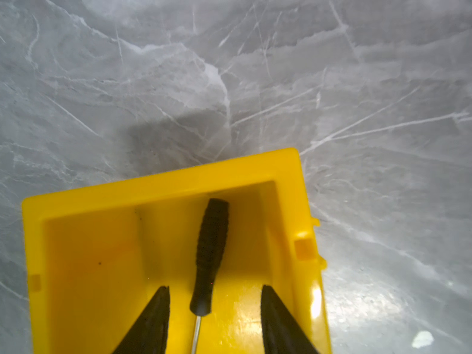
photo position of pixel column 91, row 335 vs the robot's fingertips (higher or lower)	lower
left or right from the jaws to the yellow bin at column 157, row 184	left
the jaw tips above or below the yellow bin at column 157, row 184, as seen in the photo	below
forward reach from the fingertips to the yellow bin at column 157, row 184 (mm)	10
